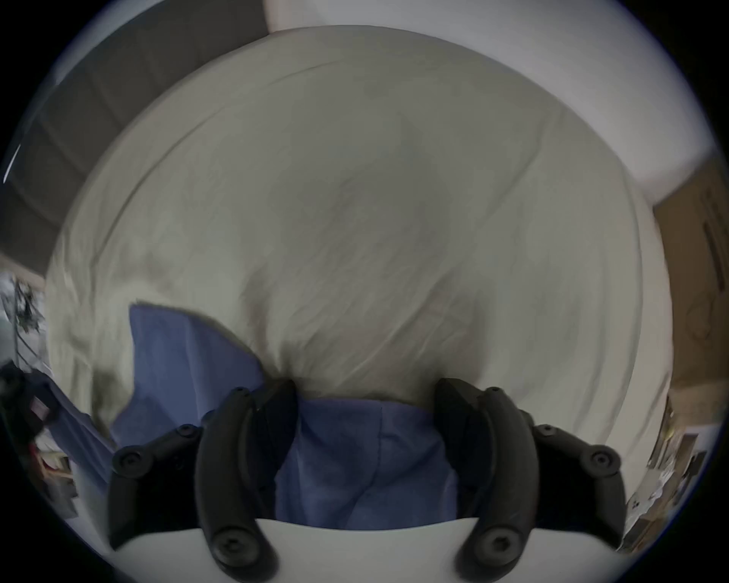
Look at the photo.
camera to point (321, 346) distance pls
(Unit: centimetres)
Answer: 9.8
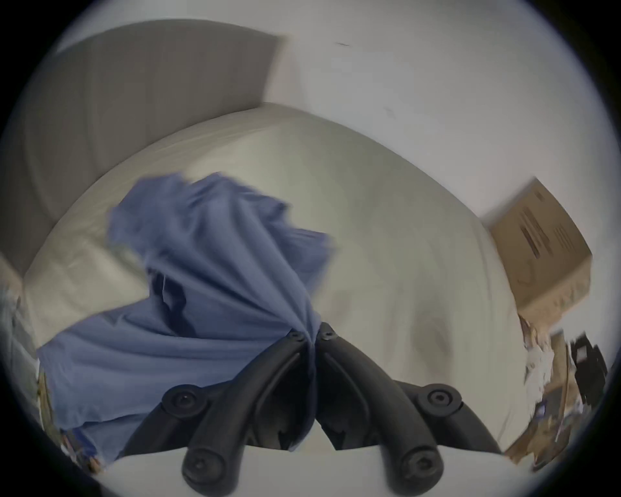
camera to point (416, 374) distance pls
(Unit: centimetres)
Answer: 19.6
